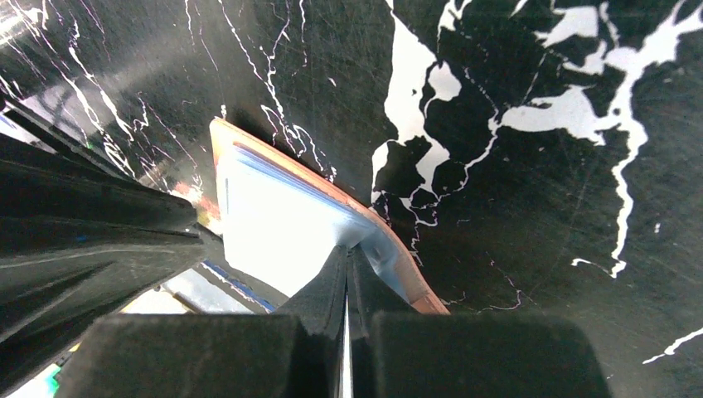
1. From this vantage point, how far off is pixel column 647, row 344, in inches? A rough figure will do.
4 in
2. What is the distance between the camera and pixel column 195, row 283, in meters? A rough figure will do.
0.42 m
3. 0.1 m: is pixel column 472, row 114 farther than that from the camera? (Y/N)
N
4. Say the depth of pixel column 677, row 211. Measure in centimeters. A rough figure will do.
7 cm
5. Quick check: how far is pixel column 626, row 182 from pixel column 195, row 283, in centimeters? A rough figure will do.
43 cm
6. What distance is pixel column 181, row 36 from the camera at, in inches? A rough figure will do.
5 in
